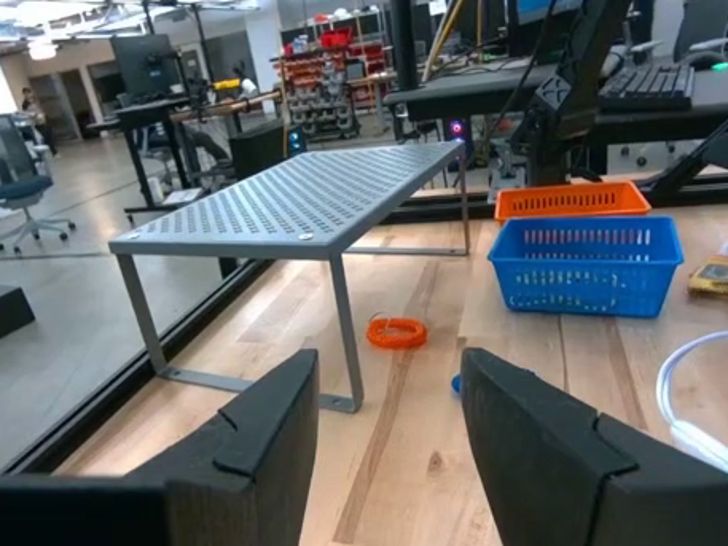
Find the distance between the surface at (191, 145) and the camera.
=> The depth is 4.16 m.
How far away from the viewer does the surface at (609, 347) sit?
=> The depth is 0.41 m.
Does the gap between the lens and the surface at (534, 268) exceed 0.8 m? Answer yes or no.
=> No
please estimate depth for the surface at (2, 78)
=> Roughly 4.28 m from the viewpoint.
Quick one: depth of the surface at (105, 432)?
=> About 0.40 m.
